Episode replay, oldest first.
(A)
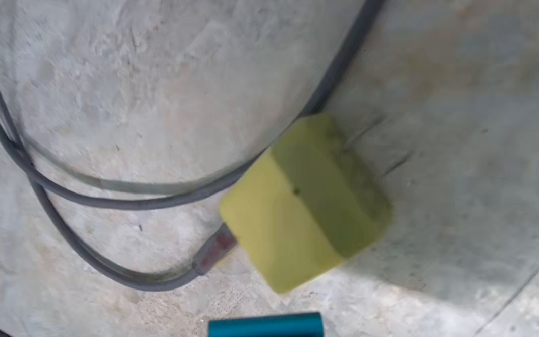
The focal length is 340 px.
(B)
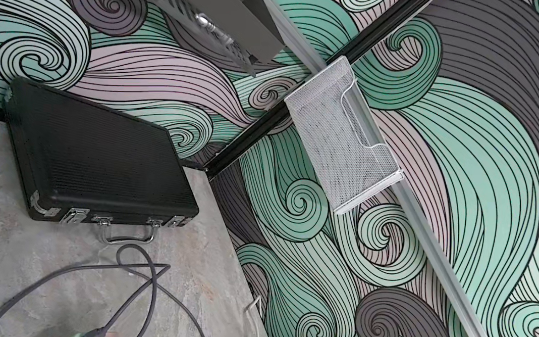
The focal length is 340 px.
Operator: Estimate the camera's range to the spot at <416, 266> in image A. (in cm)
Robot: It's roughly 11.6 cm from the lens.
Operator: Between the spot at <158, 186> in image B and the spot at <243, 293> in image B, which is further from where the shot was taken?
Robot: The spot at <243, 293> in image B lies farther out.
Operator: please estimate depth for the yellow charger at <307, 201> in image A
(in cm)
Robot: Depth: 10.0 cm.
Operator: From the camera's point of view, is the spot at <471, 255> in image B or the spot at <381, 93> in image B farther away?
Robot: The more distant is the spot at <381, 93> in image B.
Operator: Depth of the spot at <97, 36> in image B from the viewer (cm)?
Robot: It's about 56.3 cm away.
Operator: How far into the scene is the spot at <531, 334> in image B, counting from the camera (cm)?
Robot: It's about 57.1 cm away.
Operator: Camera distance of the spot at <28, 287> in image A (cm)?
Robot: It's roughly 26.5 cm from the lens.
